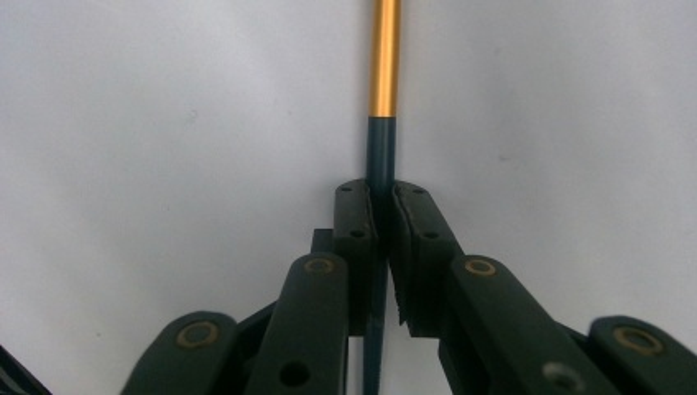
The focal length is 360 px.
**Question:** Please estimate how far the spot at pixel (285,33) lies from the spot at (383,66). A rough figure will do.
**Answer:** 28 mm

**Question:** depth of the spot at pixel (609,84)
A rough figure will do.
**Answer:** 99 mm

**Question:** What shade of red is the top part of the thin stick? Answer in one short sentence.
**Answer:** The top part of the stick is gold, not red.

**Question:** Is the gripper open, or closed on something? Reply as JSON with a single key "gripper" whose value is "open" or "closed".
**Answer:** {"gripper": "closed"}

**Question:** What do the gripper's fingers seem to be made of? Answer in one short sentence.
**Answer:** They seem to be made of black plastic.

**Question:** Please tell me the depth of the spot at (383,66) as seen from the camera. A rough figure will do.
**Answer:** 92 mm

